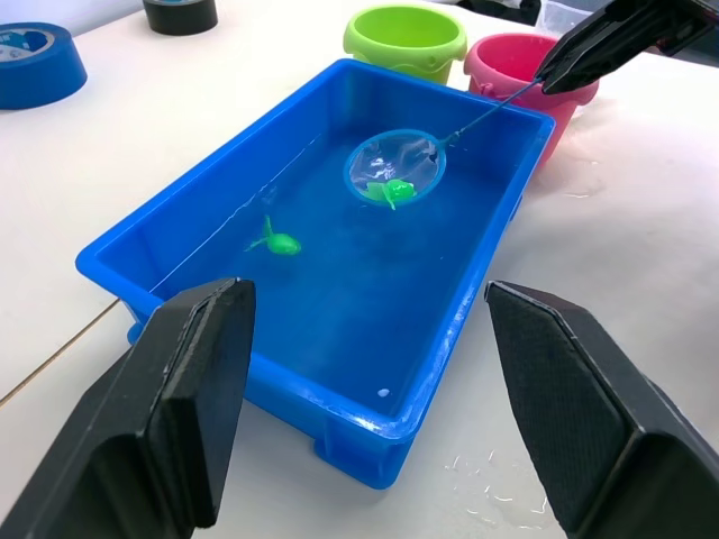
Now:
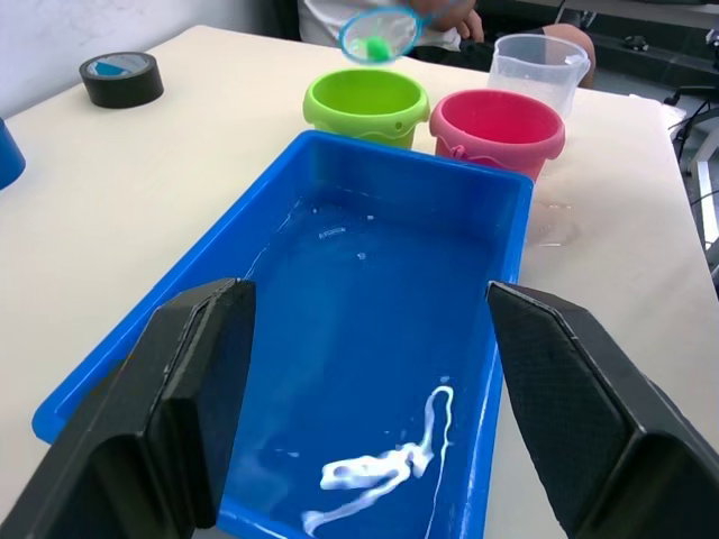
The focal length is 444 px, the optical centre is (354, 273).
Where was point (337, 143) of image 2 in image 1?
[370, 72]
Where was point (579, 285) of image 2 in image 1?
[590, 232]
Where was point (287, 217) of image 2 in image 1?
[315, 140]
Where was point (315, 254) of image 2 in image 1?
[337, 176]
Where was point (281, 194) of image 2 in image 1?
[311, 117]
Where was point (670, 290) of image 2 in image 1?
[684, 247]
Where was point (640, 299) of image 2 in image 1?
[651, 251]
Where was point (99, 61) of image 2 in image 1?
out of view
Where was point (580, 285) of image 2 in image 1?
[591, 232]
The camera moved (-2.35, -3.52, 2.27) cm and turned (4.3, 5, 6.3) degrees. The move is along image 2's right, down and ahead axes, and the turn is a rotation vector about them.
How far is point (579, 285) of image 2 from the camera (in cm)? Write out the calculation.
Same point in image 1: (590, 232)
Lens distortion: small
With the camera's turn undone = (590, 232) rotated by (-4.3, -5, -6.3) degrees = (537, 244)
Parallax in x = 537 - 579 = -42 px
Pixels from centre = 537 - 354 = 183 px
Depth = (focal length * move right - pixels from centre * move ahead) / parallax = (444 * (-2.35) - 183 * 2.27) / (-42) = (-1043.4 - 415.41) / (-42) = -1458.81 / (-42) = 34.7 cm
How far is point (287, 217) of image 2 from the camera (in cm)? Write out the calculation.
Same point in image 1: (315, 140)
Lens distortion: small
With the camera's turn undone = (315, 140) rotated by (-4.3, -5, -6.3) degrees = (264, 181)
Parallax in y = 181 - 217 = -36 px
Pixels from centre = 181 - 273 = -92 px
Depth = (focal length * move down - pixels from centre * move ahead) / parallax = (444 * (-3.52) - (-92) * 2.27) / (-36) = (-1562.88 - (-208.84)) / (-36) = -1354.04 / (-36) = 37.6 cm
